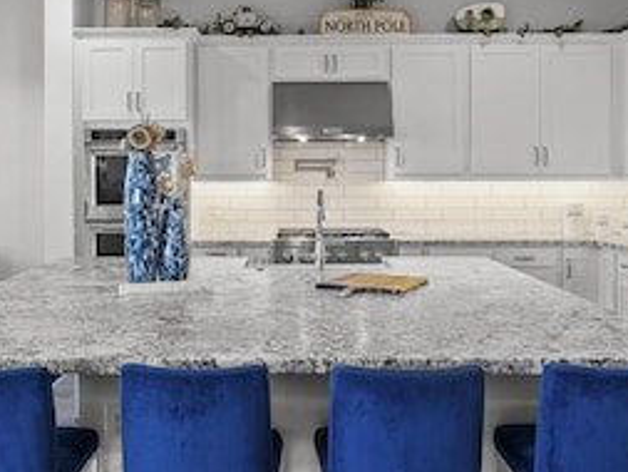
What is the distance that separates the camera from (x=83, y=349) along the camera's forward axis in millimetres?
2068

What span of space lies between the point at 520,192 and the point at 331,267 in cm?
308

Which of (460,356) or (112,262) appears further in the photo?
(112,262)

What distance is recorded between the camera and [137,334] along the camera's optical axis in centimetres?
225

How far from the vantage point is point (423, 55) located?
6032mm

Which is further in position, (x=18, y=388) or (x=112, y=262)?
(x=112, y=262)

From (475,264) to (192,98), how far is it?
284cm

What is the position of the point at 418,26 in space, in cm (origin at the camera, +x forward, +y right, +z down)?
(630, 81, -166)

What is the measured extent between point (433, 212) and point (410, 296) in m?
3.56

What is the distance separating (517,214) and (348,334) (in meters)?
4.44

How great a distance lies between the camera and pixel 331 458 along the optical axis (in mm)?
2007

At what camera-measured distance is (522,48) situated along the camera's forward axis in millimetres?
6075

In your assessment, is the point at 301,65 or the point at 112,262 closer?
the point at 112,262

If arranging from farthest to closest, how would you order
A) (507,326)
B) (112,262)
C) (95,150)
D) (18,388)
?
(95,150)
(112,262)
(507,326)
(18,388)

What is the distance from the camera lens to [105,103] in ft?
18.8

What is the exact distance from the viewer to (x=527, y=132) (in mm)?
6116

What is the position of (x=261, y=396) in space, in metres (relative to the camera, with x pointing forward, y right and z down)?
(1.95, -0.13, 0.38)

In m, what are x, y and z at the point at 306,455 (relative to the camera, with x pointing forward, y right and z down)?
(2.49, -0.03, 0.66)

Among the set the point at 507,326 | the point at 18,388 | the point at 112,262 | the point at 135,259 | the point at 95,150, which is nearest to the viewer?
the point at 18,388

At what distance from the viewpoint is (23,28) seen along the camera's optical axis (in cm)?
615

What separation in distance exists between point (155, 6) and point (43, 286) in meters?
3.30

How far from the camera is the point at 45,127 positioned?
576 cm

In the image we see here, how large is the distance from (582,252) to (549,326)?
12.3 ft
